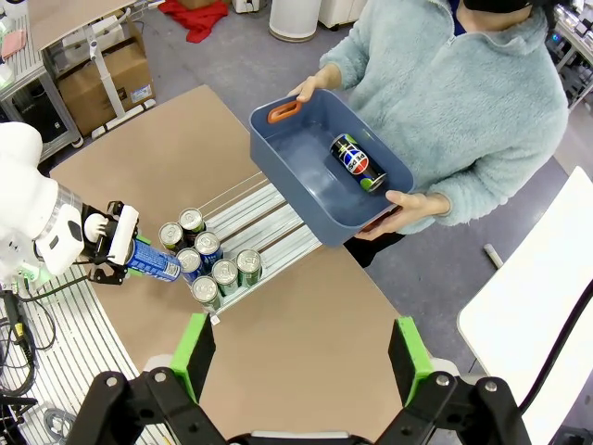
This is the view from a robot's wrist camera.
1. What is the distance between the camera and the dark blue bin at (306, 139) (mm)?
724 mm
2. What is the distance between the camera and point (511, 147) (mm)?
531 mm
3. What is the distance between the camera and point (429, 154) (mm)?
648 mm
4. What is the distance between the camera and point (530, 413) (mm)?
722 mm
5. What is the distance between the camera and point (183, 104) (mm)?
978 mm
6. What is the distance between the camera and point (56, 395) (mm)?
707 mm
